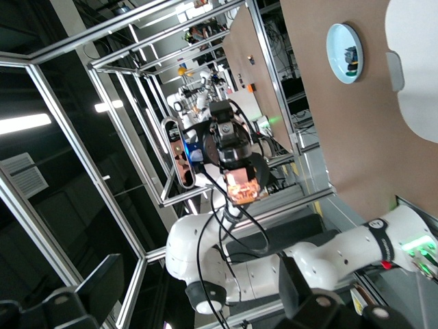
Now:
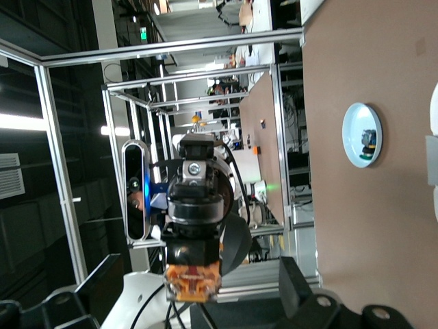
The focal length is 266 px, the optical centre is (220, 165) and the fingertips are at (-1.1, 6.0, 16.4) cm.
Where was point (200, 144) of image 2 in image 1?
[224, 111]
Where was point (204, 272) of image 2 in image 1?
[249, 185]
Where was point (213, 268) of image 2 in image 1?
[253, 181]
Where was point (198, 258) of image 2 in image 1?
[244, 178]
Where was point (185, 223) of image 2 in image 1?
[232, 161]
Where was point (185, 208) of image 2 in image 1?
[230, 152]
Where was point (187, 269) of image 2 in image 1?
[239, 186]
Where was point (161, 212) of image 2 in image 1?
[200, 163]
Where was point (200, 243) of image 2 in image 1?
[243, 169]
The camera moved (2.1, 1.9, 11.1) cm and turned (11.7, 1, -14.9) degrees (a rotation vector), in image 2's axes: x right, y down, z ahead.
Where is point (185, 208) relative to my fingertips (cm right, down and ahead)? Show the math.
Same point in image 1: (230, 152)
Lens distortion: small
With the camera's turn undone = (230, 152) rotated by (-11.7, -1, 14.9) degrees = (221, 208)
Shift in x = 221 - 185 = 36 px
Pixels from centre = 221 - 220 = 1 px
Depth = (focal length * move right - pixels from centre * move ahead) / shift = (266 * 2.1 - 1 * 11.1) / 36 = (558.6 - 11.1) / 36 = 547.5 / 36 = 15.2 cm
Right of the camera = (x - centre x) * depth / focal length = (185 - 220) * 15.2 / 266 = -2.0 cm
Down from the camera = (y - centre y) * depth / focal length = (208 - 165) * 15.2 / 266 = 2.5 cm
Offset = (right, down, depth) - fingertips = (-2.0, 2.5, 15.2) - (-1.1, 6.0, 16.4) = (-0.9, -3.5, -1.2) cm
Would closing now pinch that exact spot? no
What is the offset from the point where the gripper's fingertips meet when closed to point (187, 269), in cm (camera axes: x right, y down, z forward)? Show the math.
Same point in image 1: (239, 186)
Lens distortion: small
With the camera's turn undone = (239, 186) rotated by (-11.7, -1, 14.9) degrees = (222, 245)
Shift in x = 222 - 187 = 35 px
Pixels from centre = 222 - 220 = 2 px
Depth = (focal length * move right - pixels from centre * move ahead) / shift = (266 * 2.1 - 2 * 11.1) / 35 = (558.6 - 22.2) / 35 = 536.4 / 35 = 15.3 cm
Right of the camera = (x - centre x) * depth / focal length = (187 - 220) * 15.3 / 266 = -1.9 cm
Down from the camera = (y - centre y) * depth / focal length = (269 - 165) * 15.3 / 266 = 6.0 cm
Offset = (right, down, depth) - fingertips = (-1.9, 6.0, 15.3) - (-1.1, 6.0, 16.4) = (-0.8, 0.0, -1.1) cm
Would closing now pinch that exact spot? yes
